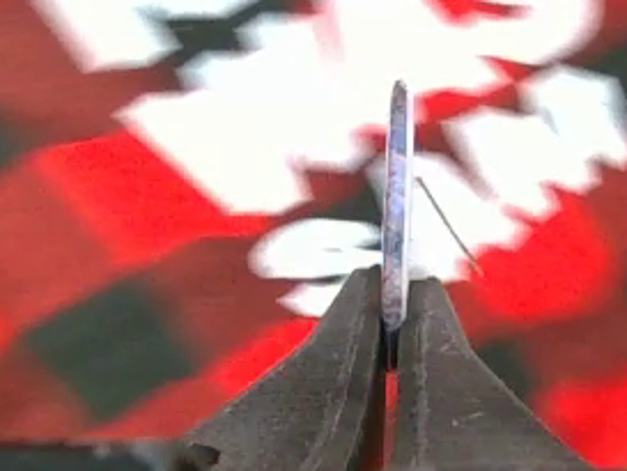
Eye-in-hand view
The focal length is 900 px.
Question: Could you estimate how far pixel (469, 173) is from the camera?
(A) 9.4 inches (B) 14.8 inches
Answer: (A)

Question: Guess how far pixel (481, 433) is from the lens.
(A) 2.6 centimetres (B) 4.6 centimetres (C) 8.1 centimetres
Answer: (C)

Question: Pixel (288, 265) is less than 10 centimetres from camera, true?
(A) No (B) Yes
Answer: (A)

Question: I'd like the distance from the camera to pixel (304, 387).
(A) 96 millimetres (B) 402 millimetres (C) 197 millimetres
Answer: (A)

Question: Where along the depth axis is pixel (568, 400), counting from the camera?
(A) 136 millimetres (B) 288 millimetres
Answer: (B)

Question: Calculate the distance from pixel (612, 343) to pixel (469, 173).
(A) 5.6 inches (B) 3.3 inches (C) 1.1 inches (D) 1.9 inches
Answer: (B)

